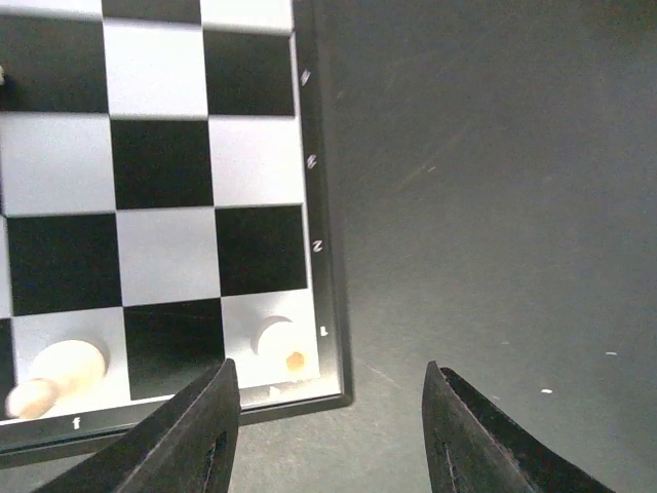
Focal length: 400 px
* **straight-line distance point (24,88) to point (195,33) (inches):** 2.2
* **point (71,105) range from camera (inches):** 5.1
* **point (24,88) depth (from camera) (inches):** 4.9
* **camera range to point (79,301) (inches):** 5.1
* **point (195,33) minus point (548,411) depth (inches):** -2.2
